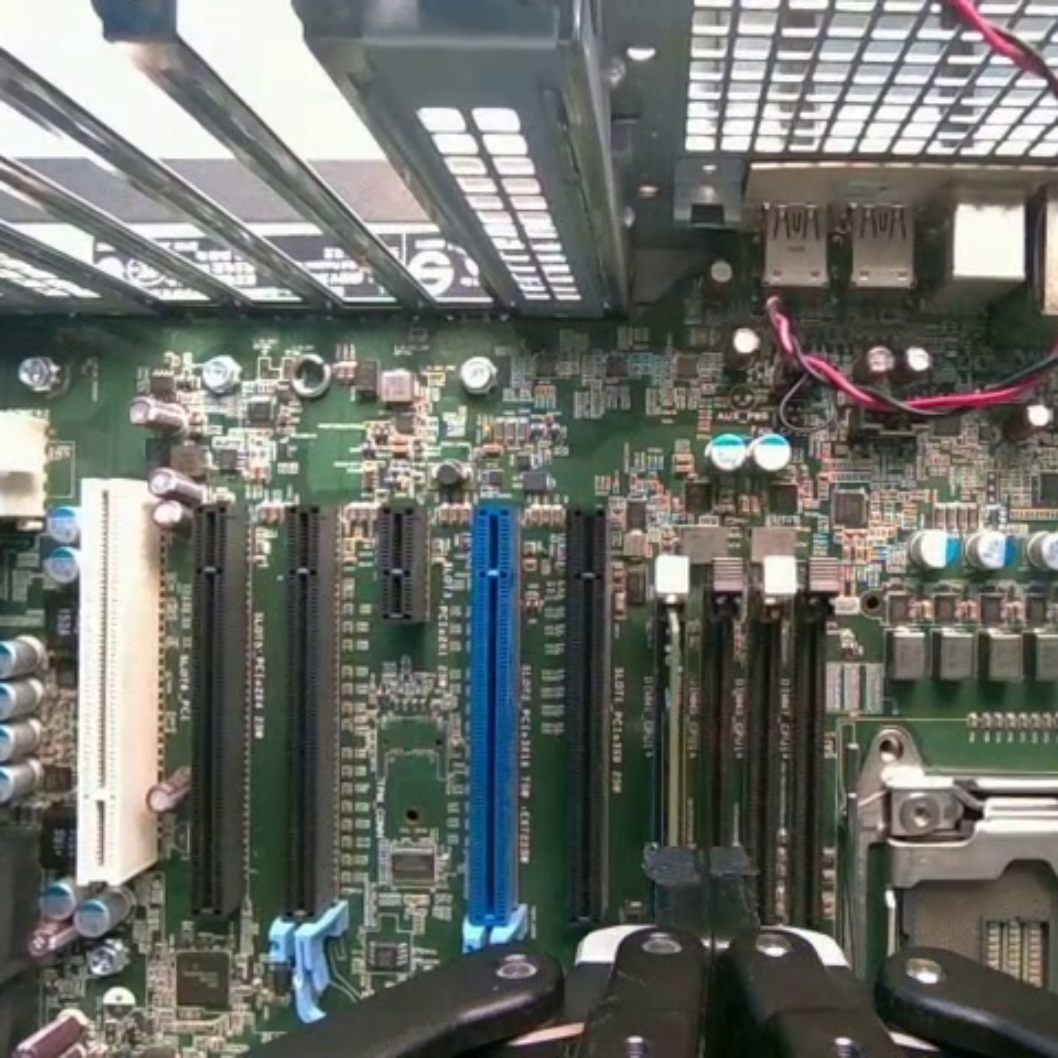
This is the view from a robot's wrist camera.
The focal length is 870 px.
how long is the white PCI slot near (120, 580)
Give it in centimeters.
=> approx. 8.5 cm
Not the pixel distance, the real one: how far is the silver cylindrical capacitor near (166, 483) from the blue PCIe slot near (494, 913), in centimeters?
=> approx. 11.6 cm
